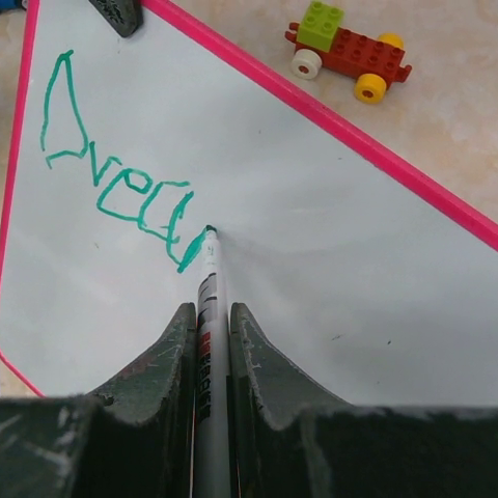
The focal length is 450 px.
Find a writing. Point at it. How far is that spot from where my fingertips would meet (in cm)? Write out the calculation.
Where the fingertips would meet: at (218, 314), depth ≈ 14.9 cm
Writing: at (133, 181), depth ≈ 20.7 cm
Forward = object depth − fingertip depth = 20.7 − 14.9 = 5.8 cm
Right of the fingertips ≈ -4.1 cm
Down from the fingertips ≈ -5.3 cm
Total distance = √(forward² + right² + down²) = √(5.8² + (-4.1)² + (-5.3)²) = 8.9 cm
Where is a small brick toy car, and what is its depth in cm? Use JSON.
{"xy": [334, 49], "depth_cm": 40.7}
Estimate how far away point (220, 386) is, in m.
0.109
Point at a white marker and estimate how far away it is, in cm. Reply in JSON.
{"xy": [212, 467], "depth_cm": 9.6}
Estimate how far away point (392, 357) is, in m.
0.181
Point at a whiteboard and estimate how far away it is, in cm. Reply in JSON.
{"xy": [420, 311], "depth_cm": 16.8}
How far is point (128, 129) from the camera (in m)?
0.196
